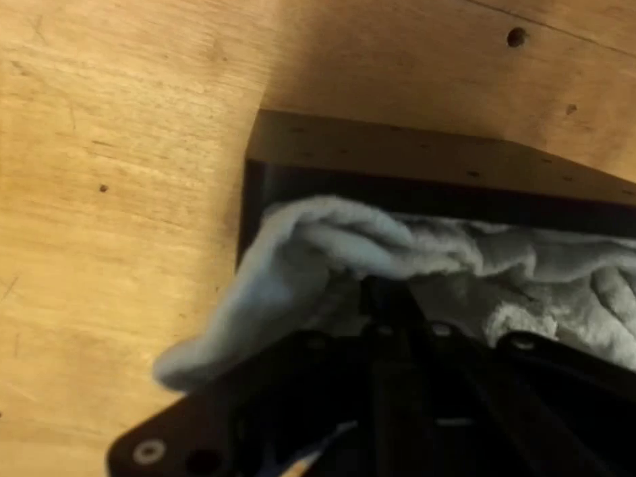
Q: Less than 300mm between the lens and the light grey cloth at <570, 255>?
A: Yep.
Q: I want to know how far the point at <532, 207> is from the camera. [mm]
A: 145mm.
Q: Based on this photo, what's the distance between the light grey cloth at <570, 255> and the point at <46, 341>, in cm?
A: 28.2cm.
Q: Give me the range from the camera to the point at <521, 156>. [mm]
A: 222mm.
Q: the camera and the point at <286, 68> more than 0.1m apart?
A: Yep.
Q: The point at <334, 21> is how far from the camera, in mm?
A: 242mm.
